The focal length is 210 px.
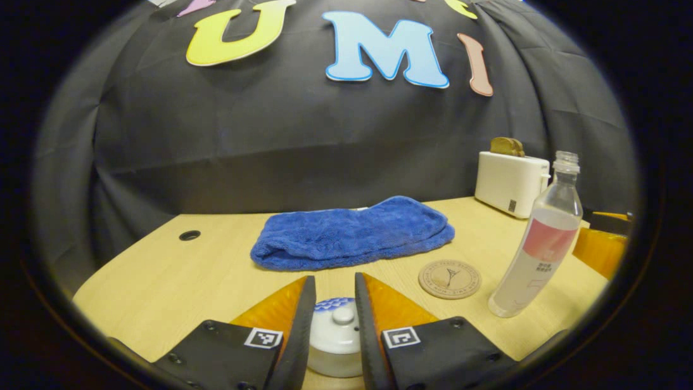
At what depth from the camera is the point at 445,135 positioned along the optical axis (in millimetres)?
555

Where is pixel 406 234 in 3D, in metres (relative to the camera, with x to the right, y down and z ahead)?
(0.109, 0.080, 0.346)

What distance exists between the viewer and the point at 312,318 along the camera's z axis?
0.337 feet

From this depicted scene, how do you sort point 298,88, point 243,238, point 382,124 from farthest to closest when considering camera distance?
point 382,124, point 298,88, point 243,238

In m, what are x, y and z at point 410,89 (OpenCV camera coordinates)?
(0.194, -0.348, 0.498)

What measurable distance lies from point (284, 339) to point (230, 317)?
0.622ft

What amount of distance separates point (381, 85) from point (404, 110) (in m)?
0.103

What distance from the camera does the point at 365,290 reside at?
118mm

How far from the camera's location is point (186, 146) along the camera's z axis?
1.344 ft

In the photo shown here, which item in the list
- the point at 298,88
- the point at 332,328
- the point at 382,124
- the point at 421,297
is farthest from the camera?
the point at 382,124

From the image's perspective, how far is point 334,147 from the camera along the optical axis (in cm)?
51.4

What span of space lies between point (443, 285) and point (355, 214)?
24.9 cm

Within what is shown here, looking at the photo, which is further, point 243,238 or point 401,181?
point 401,181

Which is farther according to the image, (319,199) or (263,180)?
(319,199)

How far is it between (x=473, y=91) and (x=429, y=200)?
471 mm

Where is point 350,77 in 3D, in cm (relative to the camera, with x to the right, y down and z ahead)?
(1.6, -36.0, 46.2)

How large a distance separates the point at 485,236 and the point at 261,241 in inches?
17.25

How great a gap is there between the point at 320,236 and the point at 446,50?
761 millimetres

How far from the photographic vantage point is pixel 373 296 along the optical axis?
4.34 inches

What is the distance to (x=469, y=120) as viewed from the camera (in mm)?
548

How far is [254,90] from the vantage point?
0.425 meters

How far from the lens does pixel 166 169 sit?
40.7 centimetres
